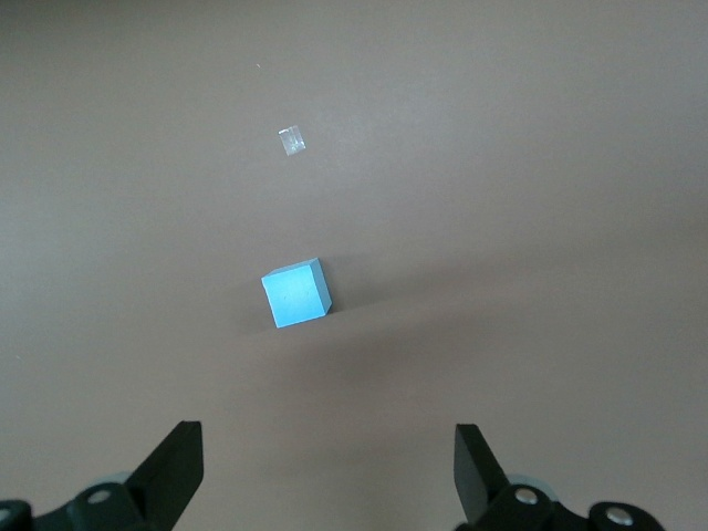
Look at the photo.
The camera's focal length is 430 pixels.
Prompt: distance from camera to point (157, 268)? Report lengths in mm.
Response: 519 millimeters

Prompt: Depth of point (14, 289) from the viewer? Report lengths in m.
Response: 0.526 meters

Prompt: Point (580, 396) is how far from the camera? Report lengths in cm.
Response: 52.9 centimeters

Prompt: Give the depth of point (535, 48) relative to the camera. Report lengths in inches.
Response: 17.6 inches

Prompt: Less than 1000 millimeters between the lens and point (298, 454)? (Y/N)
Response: Y

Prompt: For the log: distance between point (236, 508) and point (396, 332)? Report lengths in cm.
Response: 33.5 centimeters

